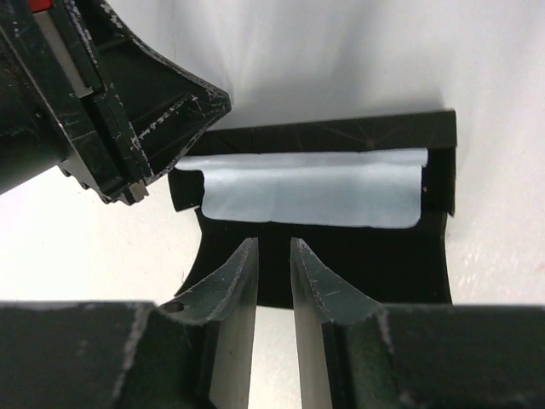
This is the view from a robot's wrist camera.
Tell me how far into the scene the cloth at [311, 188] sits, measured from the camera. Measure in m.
0.209 metres

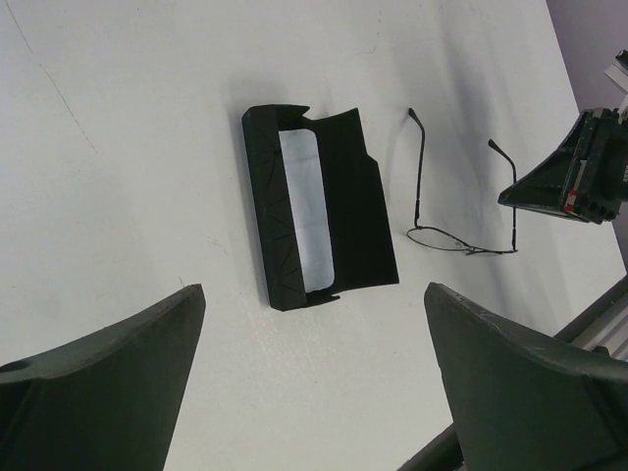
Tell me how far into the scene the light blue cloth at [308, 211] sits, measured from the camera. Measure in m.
0.329 metres

